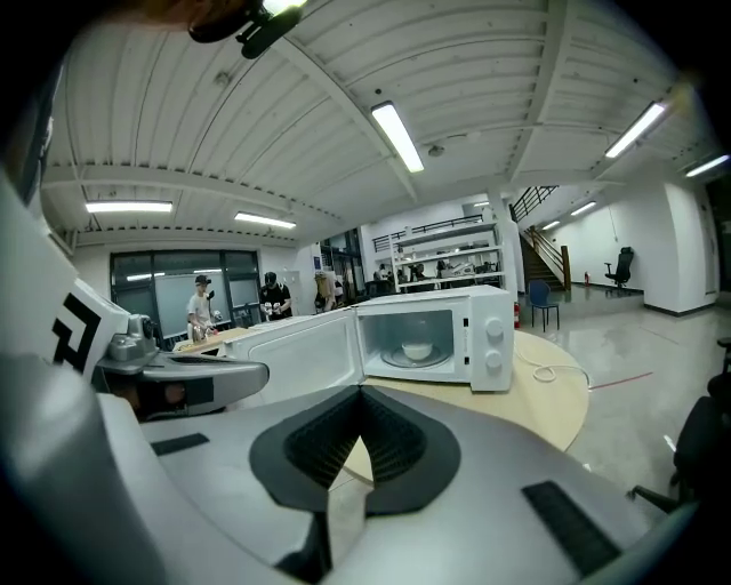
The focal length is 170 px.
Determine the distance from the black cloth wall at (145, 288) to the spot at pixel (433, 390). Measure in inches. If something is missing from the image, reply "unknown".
unknown

What's the as-the-crow-flies distance from the spot at pixel (224, 171) to the spot at pixel (302, 376)? Measure in inches.
111.0 inches

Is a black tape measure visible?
no

